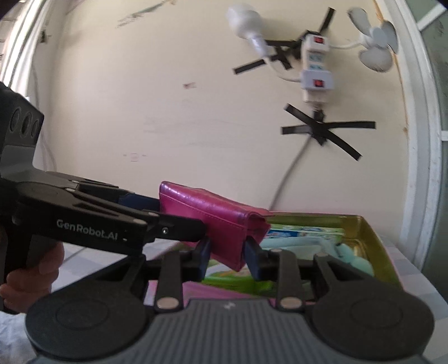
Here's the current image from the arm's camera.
Is distance camera to the wallet @ (212, 212) smaller than 300 mm? Yes or no?

yes

Guess how far the spot at (323, 180) is from the lens. Give it in millimetres.

423

What's the distance to the spot at (117, 236) from the camera position in millimetres?

90

distance from the tin @ (363, 227) to the wallet @ (212, 212) in millimetres?

344

Who's farther from the camera here, the spot at (310, 152) or the tin @ (363, 227)?

spot at (310, 152)

What's the depth to the spot at (127, 49) in millimetres?

472

If you measured straight from the spot at (274, 162) to the spot at (323, 180) with a ruler, what would you get in millimetres?

118

